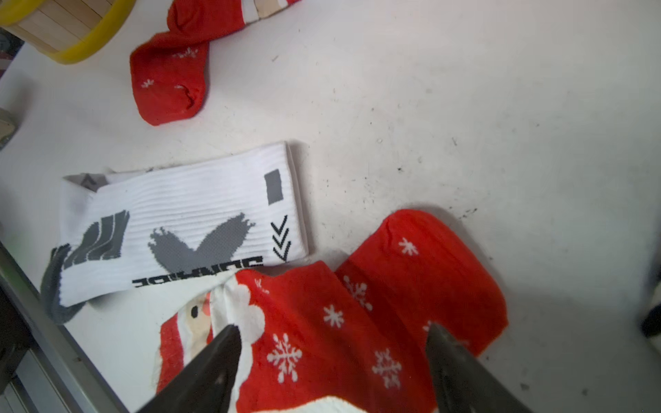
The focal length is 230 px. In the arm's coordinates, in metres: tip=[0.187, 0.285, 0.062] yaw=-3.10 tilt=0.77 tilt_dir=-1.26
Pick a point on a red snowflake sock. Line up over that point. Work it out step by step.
Red snowflake sock: pixel (414, 271)
Where the gripper would land: (345, 323)
Error right in the picture ≈ 0.037 m
Error up in the picture ≈ 0.024 m
Picture right, in the arm's axes = (cos(yaw), sin(yaw)) = (cos(-3.10), sin(-3.10)) = (-0.999, -0.042)
Picture up, in the arm's axes = (-sin(yaw), cos(yaw)) = (0.042, -0.999)
Move = error right × picture right + error up × picture up = 0.037 × (-0.999, -0.042) + 0.024 × (0.042, -0.999) = (-0.036, -0.026) m
Target = tip + move = (0.187, 0.285) + (-0.036, -0.026) = (0.151, 0.259) m
Length of the move = √((-0.036)² + (-0.026)²) = 0.044 m
Lined up before the move (within 0.02 m)? 0.044 ≥ 0.02, so no
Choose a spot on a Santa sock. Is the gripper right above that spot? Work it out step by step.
Santa sock: pixel (168, 62)
Where the gripper would land: (345, 323)
Error right in the picture ≈ -0.181 m
Error up in the picture ≈ 0.210 m
Picture right, in the arm's axes = (cos(yaw), sin(yaw)) = (cos(-3.10), sin(-3.10)) = (-0.999, -0.042)
Picture up, in the arm's axes = (-sin(yaw), cos(yaw)) = (0.042, -0.999)
Move = error right × picture right + error up × picture up = -0.181 × (-0.999, -0.042) + 0.210 × (0.042, -0.999) = (0.190, -0.202) m
Target = tip + move = (0.187, 0.285) + (0.190, -0.202) = (0.377, 0.083) m
Length of the move = √(0.190² + (-0.202)²) = 0.277 m
Lined up (within 0.02 m)? 0.277 ≥ 0.02, so no
